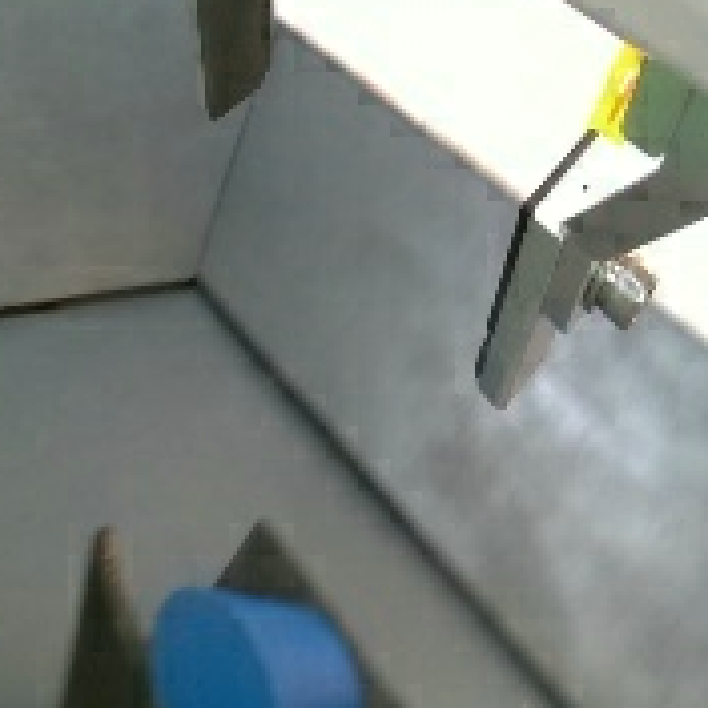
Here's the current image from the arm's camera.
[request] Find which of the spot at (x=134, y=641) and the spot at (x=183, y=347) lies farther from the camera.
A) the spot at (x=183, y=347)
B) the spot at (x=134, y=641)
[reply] A
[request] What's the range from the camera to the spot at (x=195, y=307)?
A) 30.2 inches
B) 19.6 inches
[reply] B
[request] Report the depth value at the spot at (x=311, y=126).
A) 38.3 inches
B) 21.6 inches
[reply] B
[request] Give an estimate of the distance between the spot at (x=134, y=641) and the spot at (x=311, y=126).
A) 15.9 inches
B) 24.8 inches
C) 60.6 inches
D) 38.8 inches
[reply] A
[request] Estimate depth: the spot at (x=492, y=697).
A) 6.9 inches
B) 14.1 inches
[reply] B
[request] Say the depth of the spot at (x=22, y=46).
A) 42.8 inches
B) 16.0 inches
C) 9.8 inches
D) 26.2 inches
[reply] B
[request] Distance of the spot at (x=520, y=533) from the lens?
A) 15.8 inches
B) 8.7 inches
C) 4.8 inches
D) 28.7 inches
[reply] A
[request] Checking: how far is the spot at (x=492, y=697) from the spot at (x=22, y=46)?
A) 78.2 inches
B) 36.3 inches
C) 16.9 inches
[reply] C
